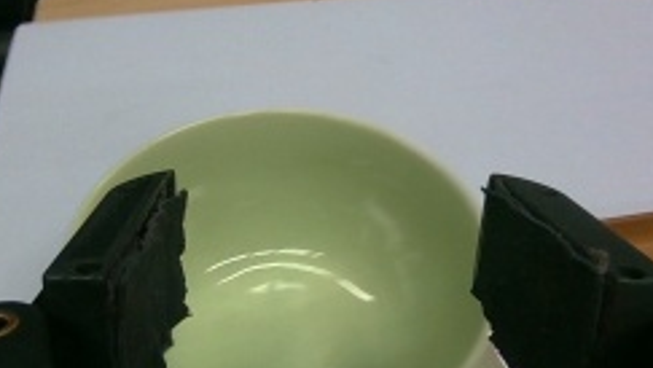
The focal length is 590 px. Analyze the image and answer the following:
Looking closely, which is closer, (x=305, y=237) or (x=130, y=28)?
(x=305, y=237)

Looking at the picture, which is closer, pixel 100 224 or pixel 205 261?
pixel 100 224

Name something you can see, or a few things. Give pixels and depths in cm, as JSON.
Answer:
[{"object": "green bowl", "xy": [299, 267], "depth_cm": 22.8}]

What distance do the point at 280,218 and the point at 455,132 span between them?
0.416ft

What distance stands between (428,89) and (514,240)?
0.833 ft

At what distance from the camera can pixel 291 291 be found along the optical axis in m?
0.23

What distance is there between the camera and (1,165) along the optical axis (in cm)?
27.4

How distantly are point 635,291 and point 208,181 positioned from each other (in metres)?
0.16

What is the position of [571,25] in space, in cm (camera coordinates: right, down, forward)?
(15.8, -10.3, 39.5)

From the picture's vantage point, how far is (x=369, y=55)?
35.9 centimetres

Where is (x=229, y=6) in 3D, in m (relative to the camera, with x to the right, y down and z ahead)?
(-0.071, -0.129, 0.423)

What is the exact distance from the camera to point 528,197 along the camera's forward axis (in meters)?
0.09

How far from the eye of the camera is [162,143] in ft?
0.63

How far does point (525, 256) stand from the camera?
8.9 cm

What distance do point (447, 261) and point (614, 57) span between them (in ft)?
0.82

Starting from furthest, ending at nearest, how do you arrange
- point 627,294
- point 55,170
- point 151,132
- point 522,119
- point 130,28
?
point 130,28 → point 522,119 → point 151,132 → point 55,170 → point 627,294

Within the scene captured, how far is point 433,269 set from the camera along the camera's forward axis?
194 mm

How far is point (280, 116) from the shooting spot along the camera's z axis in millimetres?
206
